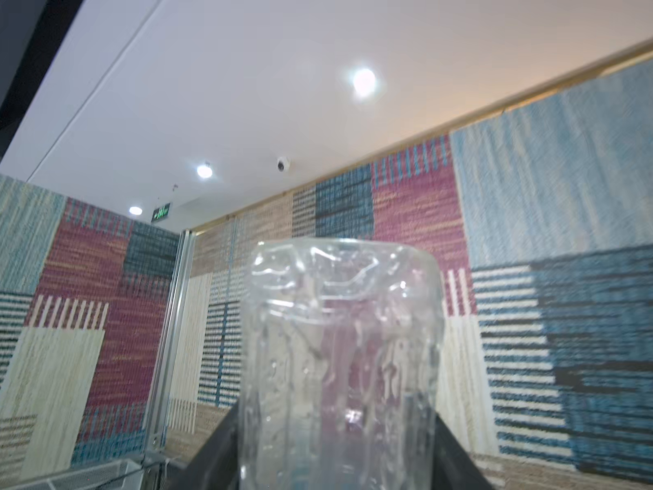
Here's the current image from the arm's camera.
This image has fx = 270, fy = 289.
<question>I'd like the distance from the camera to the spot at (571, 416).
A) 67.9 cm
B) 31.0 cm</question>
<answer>B</answer>
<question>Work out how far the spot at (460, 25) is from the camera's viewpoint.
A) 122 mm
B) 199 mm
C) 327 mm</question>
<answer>C</answer>
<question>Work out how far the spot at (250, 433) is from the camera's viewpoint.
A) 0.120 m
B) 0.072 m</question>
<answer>B</answer>
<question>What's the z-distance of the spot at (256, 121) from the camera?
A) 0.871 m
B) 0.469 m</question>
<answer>B</answer>
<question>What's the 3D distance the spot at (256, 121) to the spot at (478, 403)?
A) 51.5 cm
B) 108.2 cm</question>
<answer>A</answer>
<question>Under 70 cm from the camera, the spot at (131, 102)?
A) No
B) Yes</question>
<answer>B</answer>
